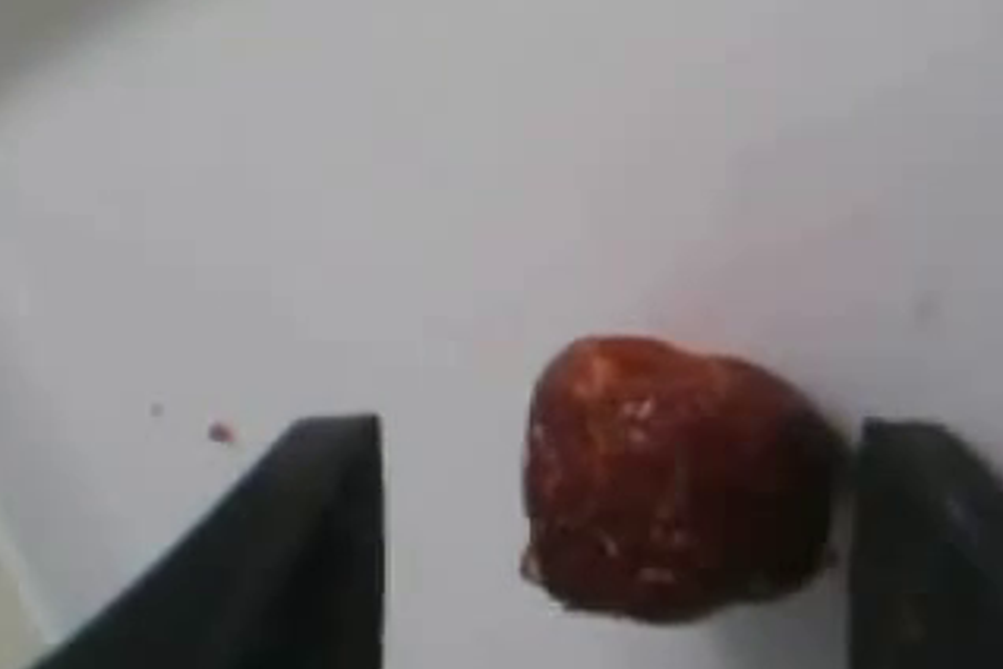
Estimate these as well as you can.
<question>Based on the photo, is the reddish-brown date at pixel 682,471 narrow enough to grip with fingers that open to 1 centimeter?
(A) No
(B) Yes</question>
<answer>A</answer>
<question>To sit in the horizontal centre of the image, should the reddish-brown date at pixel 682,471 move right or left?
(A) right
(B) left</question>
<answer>B</answer>
